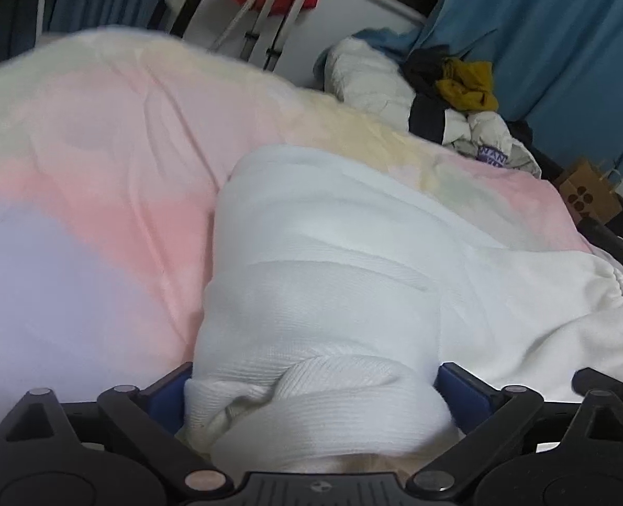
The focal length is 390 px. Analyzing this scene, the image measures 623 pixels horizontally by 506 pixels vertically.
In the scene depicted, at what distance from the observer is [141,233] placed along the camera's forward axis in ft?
0.829

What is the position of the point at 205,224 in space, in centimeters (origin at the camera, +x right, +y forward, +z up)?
(-7.6, 27.7, 2.1)

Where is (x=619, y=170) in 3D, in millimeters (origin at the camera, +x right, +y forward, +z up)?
(1762, 1713, 506)

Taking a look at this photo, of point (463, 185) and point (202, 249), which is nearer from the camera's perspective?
point (202, 249)

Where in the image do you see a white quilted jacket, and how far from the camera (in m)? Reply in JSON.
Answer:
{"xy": [370, 84], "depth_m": 1.081}

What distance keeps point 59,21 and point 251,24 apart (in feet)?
2.913

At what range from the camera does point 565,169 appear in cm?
174.5

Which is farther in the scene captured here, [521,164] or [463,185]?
[521,164]

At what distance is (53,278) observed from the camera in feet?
0.659

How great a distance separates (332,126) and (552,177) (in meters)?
1.707

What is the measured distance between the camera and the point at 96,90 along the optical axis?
0.321m

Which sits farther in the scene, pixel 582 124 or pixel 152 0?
pixel 582 124

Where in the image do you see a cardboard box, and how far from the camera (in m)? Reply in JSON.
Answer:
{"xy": [588, 196], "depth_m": 1.524}

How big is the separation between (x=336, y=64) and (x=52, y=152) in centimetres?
105.3

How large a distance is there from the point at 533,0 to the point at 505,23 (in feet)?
0.620

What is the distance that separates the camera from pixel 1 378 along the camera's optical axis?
5.84 inches

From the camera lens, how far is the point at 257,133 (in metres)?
0.392

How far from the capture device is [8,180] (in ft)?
0.738

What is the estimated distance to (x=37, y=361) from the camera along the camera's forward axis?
0.545ft
